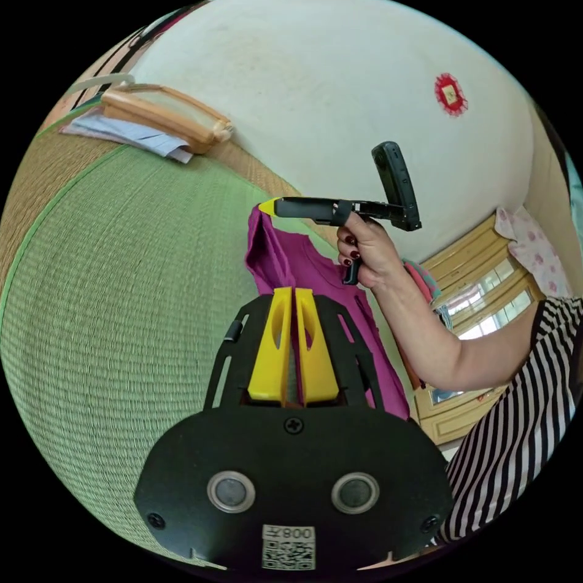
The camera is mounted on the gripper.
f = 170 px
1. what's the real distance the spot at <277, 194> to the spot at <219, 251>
21.3 inches.
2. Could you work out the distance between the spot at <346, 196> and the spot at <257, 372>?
49.7 inches.
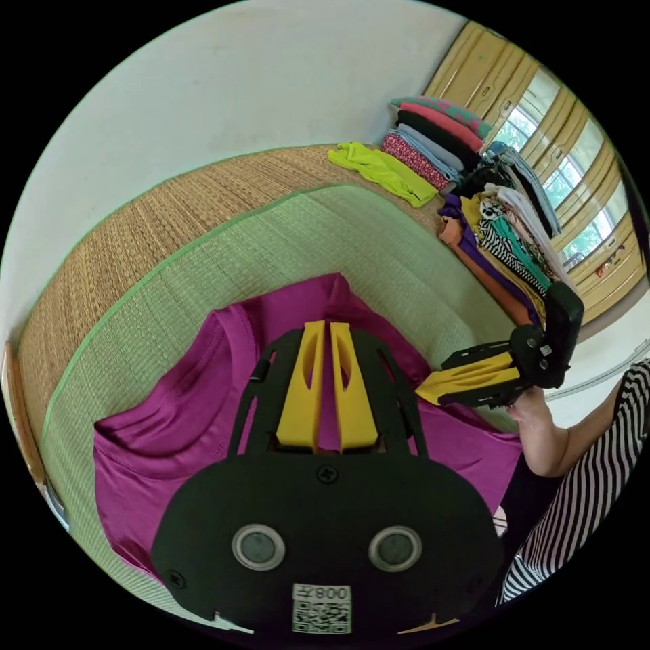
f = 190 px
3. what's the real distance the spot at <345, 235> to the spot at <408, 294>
6.7 inches.
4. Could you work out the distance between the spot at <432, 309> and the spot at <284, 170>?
21.1 inches.
